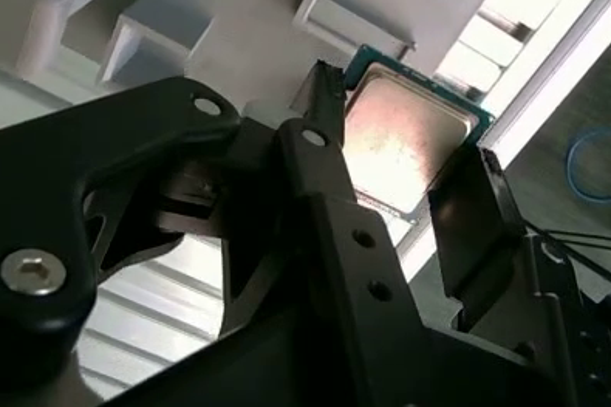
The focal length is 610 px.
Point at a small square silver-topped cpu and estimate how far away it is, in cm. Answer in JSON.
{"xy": [407, 132], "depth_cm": 14.9}
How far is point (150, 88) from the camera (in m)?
0.104
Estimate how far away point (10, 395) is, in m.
0.063
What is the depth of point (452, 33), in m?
0.299
